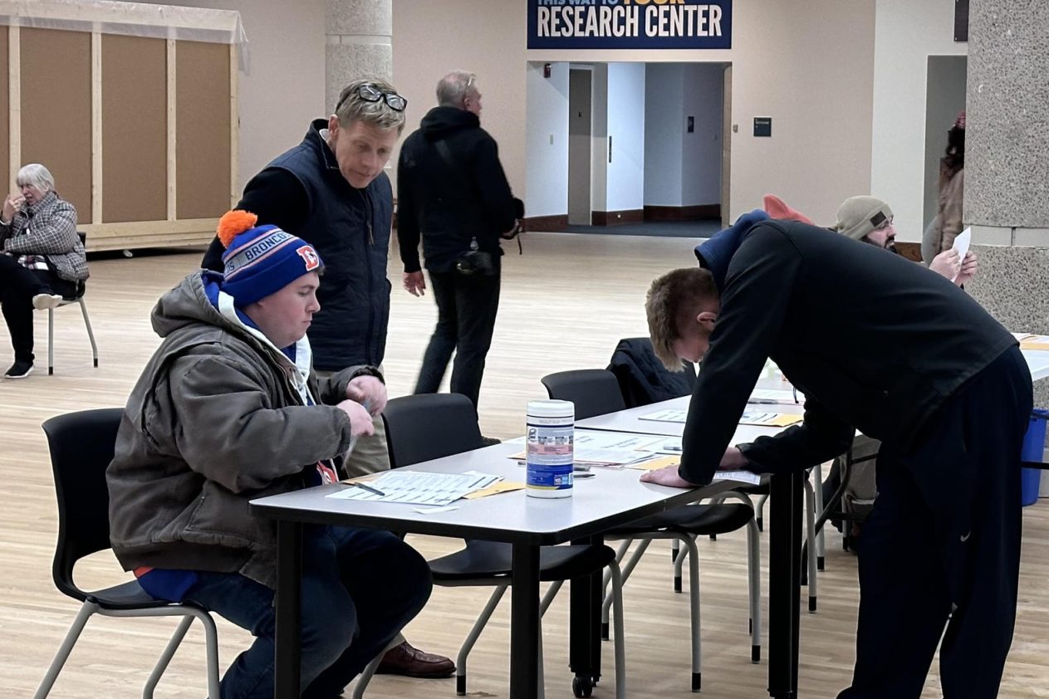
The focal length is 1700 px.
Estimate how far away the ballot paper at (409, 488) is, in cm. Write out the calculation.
Edges: (342, 483), (510, 488)
Actual size: about 35.5 cm
Apparent size = sqrt((510 - 342)^2 + (488 - 483)^2) = 168 px
Distance = focal length * actual size / apparent size = 1700 * 35.5 / 168 = 359.2 cm
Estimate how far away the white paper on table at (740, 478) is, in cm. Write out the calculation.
Edges: (715, 473), (761, 479)
Actual size: about 10.3 cm
Apparent size = sqrt((761 - 715)^2 + (479 - 473)^2) = 46 px
Distance = focal length * actual size / apparent size = 1700 * 10.3 / 46 = 380.7 cm
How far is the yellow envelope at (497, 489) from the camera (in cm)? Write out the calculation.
Edges: (463, 497), (525, 485)
Actual size: about 13.3 cm
Apparent size = sqrt((525 - 463)^2 + (497 - 485)^2) = 63 px
Distance = focal length * actual size / apparent size = 1700 * 13.3 / 63 = 358.9 cm
